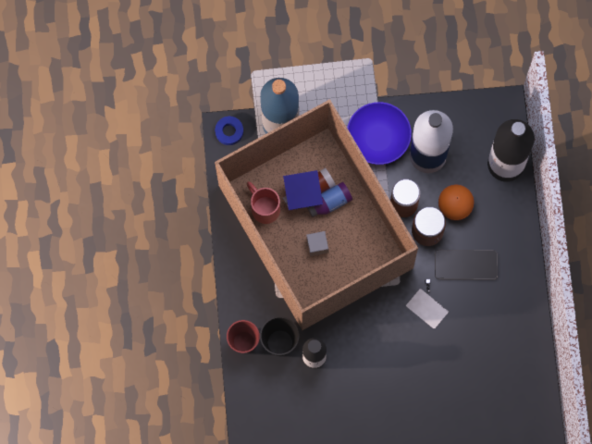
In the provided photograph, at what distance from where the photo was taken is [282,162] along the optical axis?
16.668ft

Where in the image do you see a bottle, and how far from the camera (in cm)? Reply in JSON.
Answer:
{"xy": [331, 200], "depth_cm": 500.8}

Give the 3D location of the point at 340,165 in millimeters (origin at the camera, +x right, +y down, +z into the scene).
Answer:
(106, -135, 5078)

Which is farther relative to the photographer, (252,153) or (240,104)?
(240,104)

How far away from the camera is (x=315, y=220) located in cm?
504.8

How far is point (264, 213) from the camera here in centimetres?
504.8

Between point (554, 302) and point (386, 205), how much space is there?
0.454 metres

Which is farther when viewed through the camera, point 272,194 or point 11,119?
point 11,119

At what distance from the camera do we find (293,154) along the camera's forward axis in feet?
16.681

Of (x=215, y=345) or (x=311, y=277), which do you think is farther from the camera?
(x=215, y=345)

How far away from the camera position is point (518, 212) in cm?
505.2

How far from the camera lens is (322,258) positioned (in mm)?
5027

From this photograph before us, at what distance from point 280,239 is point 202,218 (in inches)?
34.72

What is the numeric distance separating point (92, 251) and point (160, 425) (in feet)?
1.700

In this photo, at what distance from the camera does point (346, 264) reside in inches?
197.77

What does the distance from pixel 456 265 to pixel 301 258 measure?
364 millimetres

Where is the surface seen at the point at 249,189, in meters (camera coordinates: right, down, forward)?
(-0.110, -0.077, 5.034)

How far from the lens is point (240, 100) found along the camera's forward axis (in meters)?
5.966

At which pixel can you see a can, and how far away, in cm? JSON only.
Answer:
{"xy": [405, 197], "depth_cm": 493.6}
